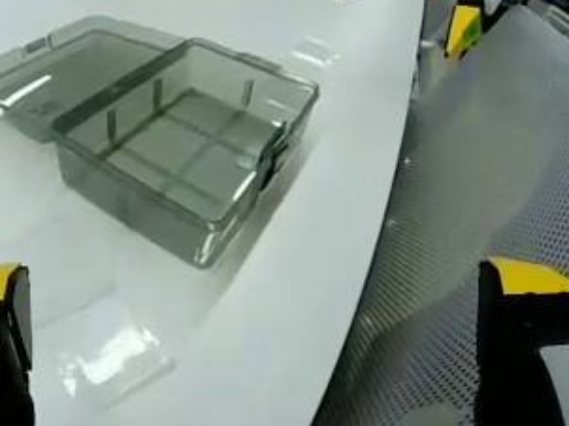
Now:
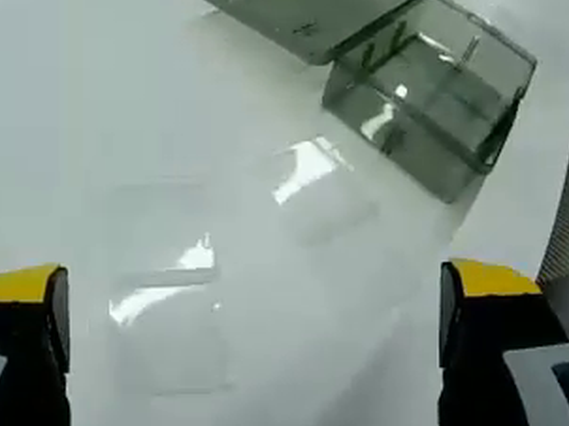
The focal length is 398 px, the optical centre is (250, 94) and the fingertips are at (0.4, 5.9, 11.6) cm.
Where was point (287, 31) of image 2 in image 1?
[26, 112]
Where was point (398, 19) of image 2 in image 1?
[151, 79]
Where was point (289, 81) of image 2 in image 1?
[35, 164]
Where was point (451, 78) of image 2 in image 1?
[227, 127]
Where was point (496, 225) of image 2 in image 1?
[277, 281]
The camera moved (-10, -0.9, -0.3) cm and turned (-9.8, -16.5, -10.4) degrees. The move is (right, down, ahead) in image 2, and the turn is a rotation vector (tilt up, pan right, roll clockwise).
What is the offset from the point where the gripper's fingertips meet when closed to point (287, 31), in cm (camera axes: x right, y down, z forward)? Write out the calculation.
In image 1: (26, 112)
Lens distortion: too large to triangulate
Depth by eye ≈ 26.6 cm
Right of the camera = (x - centre x) · depth / focal length = (287 - 250) · 26.6 / 398 = 2.5 cm
Down from the camera = (y - centre y) · depth / focal length = (31 - 94) · 26.6 / 398 = -4.2 cm
Offset = (right, down, depth) - fingertips = (2.5, -4.2, 26.6) - (0.4, 5.9, 11.6) = (2.1, -10.1, 15.0) cm
Between the fingers? no
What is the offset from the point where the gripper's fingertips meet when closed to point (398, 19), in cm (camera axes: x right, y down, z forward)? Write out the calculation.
In image 1: (151, 79)
Lens distortion: too large to triangulate
Depth by eye ≈ 29.7 cm
Right of the camera ≈ 11.8 cm
Down from the camera ≈ -5.9 cm
Offset = (right, down, depth) - fingertips = (11.8, -5.9, 29.7) - (0.4, 5.9, 11.6) = (11.4, -11.8, 18.1) cm
Between the fingers? no
